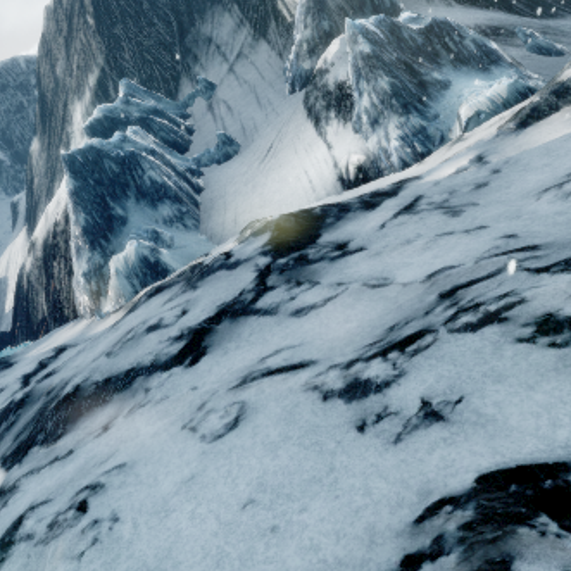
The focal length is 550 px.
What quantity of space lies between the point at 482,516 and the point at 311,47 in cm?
2955

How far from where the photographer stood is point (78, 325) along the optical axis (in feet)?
79.3

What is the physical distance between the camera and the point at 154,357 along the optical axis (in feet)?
36.4

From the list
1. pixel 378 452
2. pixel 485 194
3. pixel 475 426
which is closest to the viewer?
pixel 475 426

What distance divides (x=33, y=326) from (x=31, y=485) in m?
22.7

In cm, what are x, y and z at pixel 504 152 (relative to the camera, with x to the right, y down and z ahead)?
(518, -321, 1465)

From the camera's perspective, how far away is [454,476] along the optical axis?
430 cm

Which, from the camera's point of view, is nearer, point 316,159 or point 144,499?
point 144,499

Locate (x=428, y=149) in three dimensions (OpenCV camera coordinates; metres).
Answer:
(4.74, -4.67, 20.31)

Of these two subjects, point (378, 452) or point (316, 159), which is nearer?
point (378, 452)

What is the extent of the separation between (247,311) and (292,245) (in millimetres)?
2914

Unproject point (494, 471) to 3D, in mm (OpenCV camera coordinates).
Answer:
(1428, 1320, 4116)

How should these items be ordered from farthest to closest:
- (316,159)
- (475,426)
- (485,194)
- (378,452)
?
(316,159)
(485,194)
(378,452)
(475,426)

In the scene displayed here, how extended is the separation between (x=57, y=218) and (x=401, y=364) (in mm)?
25543

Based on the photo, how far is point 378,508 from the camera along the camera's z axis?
4.41m

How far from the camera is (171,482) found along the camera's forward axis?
635 centimetres

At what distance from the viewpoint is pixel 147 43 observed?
40259 millimetres

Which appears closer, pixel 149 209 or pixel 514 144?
pixel 514 144

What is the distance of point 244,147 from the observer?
29704 mm

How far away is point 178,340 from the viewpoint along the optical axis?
1130cm

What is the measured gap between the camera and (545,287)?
20.0 feet

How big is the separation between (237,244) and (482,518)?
1337 cm

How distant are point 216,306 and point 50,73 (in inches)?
1618
